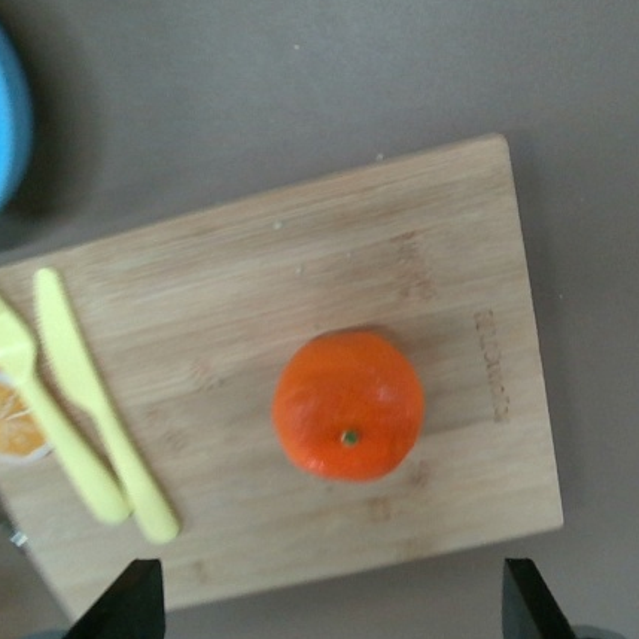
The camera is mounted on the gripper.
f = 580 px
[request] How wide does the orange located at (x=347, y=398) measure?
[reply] About 71 millimeters.
